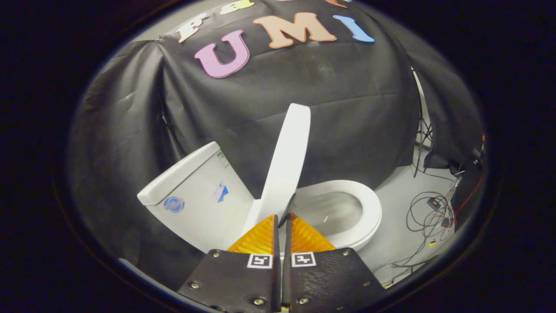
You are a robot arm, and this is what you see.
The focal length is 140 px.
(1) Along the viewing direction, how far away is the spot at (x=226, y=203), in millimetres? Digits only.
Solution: 428
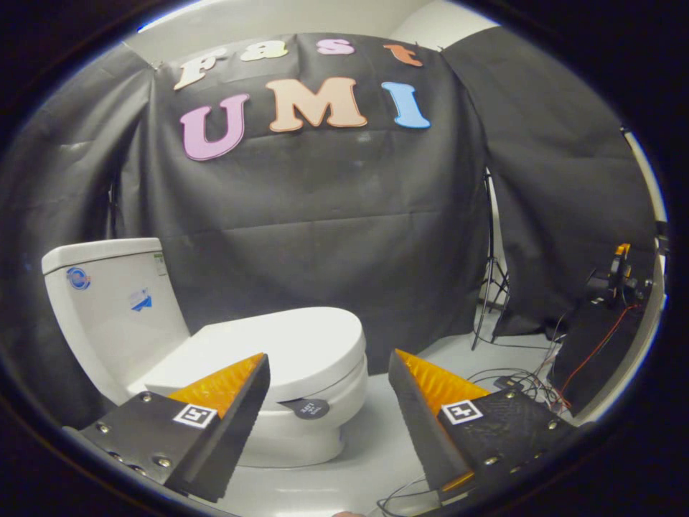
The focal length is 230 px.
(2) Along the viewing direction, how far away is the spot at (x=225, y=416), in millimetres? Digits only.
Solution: 64
